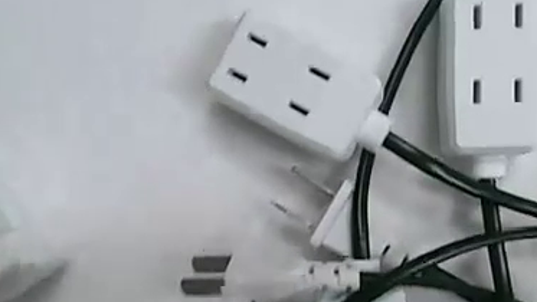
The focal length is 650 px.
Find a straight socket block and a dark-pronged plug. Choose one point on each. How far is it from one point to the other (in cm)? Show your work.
Straight socket block: at (488, 71), depth: about 19.1 cm
Dark-pronged plug: at (208, 286), depth: about 20.6 cm
Offset across the image: about 10.6 cm
Depth offset = 20.6 - 19.1 = 1.5 cm
Distance = sqrt(offset across the image^2 + depth offset^2) = sqrt(10.6^2 + 1.5^2) = 10.7 cm
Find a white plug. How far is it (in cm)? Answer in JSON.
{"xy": [326, 214], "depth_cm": 19.5}
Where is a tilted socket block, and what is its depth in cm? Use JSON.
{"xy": [298, 85], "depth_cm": 18.5}
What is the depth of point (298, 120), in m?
0.186
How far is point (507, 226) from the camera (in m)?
0.201
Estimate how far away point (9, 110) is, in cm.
20.3
